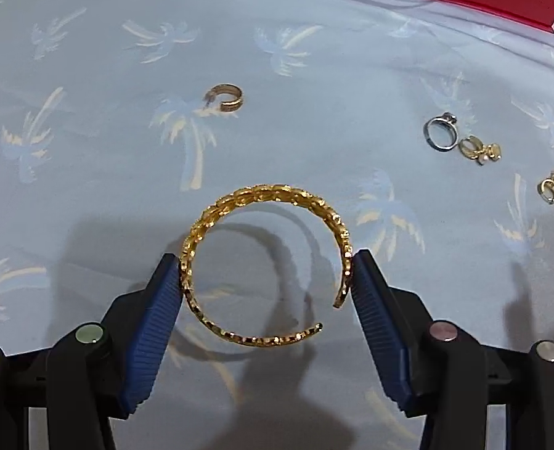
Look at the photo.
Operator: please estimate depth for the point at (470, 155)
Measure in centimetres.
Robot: 18.7 cm.
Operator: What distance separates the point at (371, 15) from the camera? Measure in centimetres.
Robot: 22.9 cm.
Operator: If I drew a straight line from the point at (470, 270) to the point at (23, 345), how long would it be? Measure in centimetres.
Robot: 19.8 cm.
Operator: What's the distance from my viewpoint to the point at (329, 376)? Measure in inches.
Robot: 5.4 in.
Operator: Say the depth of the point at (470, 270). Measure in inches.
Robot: 6.3 in.
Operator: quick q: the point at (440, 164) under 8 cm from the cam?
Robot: No.
